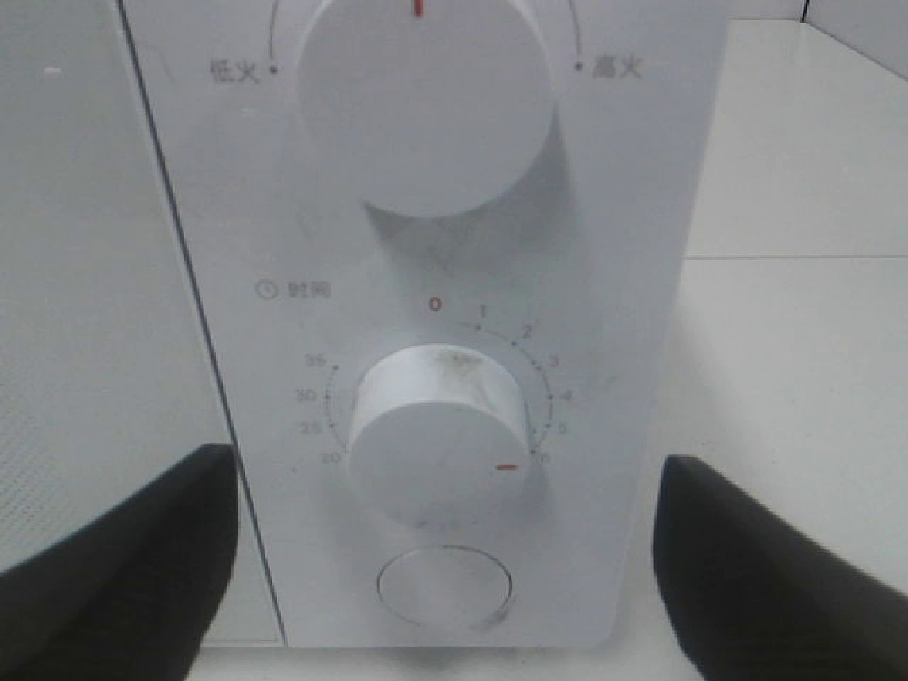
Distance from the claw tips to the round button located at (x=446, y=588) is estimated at 8.0 centimeters.
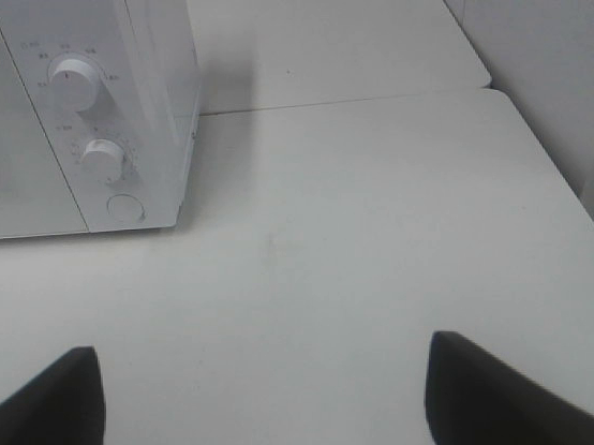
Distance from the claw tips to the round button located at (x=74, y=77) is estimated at 36.1 centimeters.
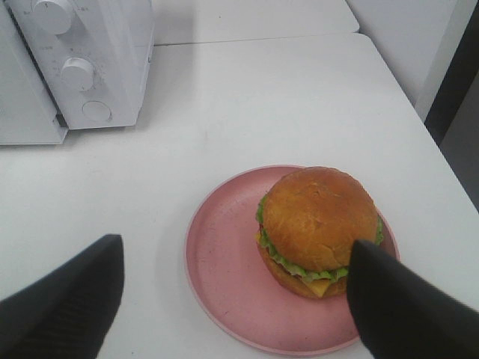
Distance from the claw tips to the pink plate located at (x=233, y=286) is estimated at 26.7 centimeters.
